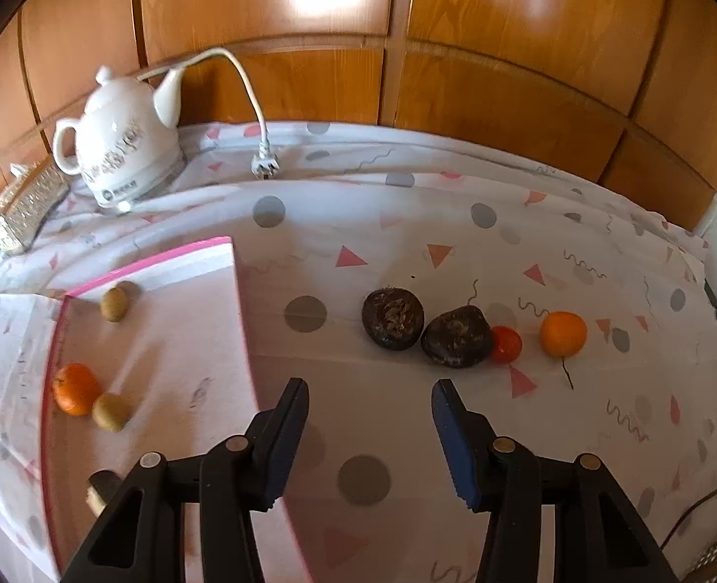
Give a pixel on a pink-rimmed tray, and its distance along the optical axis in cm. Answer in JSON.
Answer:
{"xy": [174, 352], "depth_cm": 18.9}

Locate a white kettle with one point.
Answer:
(120, 159)

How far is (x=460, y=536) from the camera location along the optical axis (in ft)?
0.418

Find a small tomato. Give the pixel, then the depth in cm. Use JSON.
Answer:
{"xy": [506, 344], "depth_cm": 19.2}

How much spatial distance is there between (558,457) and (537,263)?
197mm

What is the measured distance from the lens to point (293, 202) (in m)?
0.278

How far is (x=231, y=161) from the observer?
14.20 inches

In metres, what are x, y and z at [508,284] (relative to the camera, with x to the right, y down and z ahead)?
(0.139, -0.008, 0.258)

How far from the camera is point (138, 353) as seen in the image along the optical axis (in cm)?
18.6

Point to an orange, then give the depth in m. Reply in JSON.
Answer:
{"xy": [563, 334], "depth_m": 0.193}

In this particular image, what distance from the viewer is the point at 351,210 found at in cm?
28.8

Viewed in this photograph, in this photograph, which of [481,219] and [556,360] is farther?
[481,219]

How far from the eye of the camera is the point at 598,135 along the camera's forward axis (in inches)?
12.62

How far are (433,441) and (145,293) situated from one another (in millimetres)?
257

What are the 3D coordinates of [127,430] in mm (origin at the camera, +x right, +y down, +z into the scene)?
(-162, 93, 149)

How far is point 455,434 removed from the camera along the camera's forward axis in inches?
3.13

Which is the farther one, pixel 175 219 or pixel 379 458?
pixel 175 219

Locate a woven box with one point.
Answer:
(23,206)

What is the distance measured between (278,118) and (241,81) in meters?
0.084

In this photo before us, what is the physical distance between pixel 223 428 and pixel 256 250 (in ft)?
0.500

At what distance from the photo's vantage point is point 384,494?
0.145 metres
